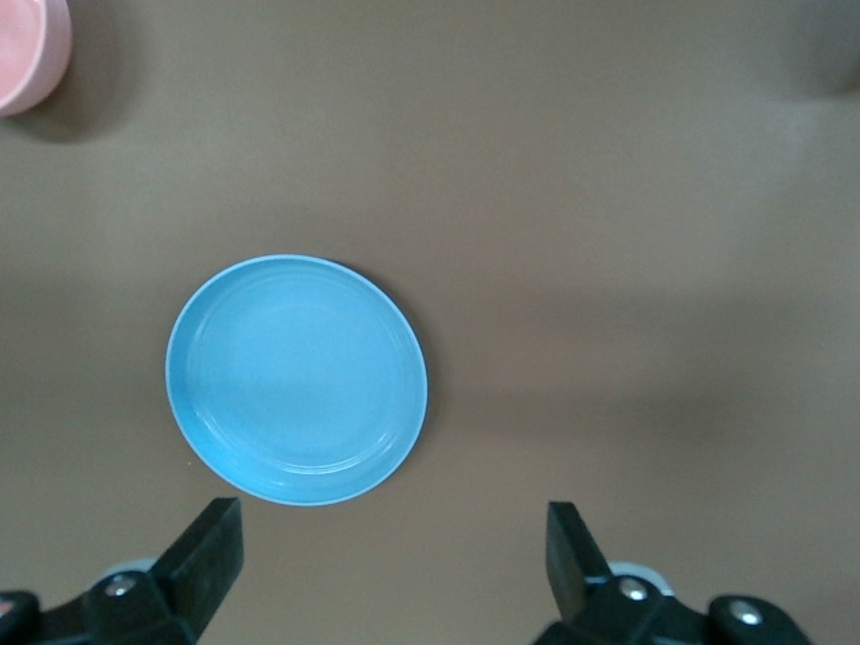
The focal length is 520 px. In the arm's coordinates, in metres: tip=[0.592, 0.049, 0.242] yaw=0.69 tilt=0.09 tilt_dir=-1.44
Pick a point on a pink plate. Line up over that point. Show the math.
Pink plate: pixel (43, 36)
Spot straight below the gripper: (431, 341)
Offset right in the picture ~ -0.229 m
Offset up in the picture ~ 0.205 m
Picture right, in the arm's axes = (cos(yaw), sin(yaw)) = (cos(0.69), sin(0.69)) = (0.771, 0.637)
Picture up, in the arm's axes = (-sin(yaw), cos(yaw)) = (-0.637, 0.771)
Move = offset right * picture right + offset up * picture up = -0.229 * (0.771, 0.637) + 0.205 * (-0.637, 0.771) = (-0.307, 0.012) m
Target = tip + move = (0.592, 0.049) + (-0.307, 0.012) = (0.285, 0.061) m
Distance to move = sqrt((-0.307)**2 + 0.012**2) = 0.307 m
Lined up before the move (within 0.02 m)? 0.307 >= 0.02, so no
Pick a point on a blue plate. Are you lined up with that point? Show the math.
Blue plate: pixel (297, 375)
Spot straight below the gripper: (431, 341)
Offset right in the picture ~ -0.106 m
Offset up in the picture ~ -0.026 m
Picture right, in the arm's axes = (cos(yaw), sin(yaw)) = (cos(0.69), sin(0.69)) = (0.771, 0.637)
Picture up, in the arm's axes = (-sin(yaw), cos(yaw)) = (-0.637, 0.771)
Move = offset right * picture right + offset up * picture up = -0.106 * (0.771, 0.637) + (-0.026) * (-0.637, 0.771) = (-0.065, -0.088) m
Target = tip + move = (0.592, 0.049) + (-0.065, -0.088) = (0.527, -0.039) m
Distance to move = sqrt((-0.065)**2 + (-0.088)**2) = 0.109 m
Lined up (within 0.02 m)? 0.109 >= 0.02, so no
